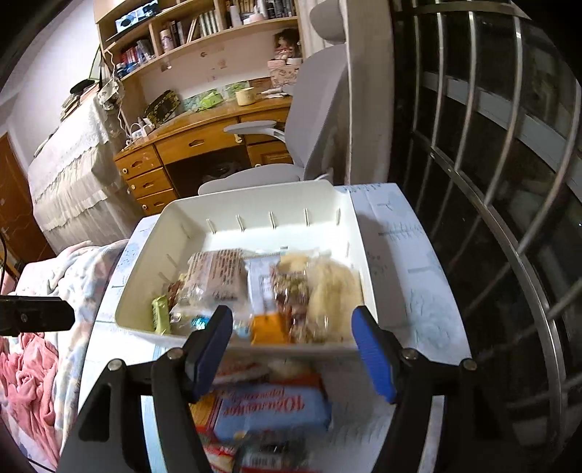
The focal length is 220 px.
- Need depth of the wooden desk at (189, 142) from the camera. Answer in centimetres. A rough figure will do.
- About 95 cm
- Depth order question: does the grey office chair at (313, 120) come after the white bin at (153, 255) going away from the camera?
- Yes
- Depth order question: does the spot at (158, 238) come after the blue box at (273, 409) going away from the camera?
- Yes
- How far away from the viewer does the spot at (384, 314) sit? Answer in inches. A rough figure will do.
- About 11 in
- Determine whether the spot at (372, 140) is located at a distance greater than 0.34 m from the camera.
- Yes
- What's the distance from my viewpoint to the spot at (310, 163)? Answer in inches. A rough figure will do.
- About 22 in
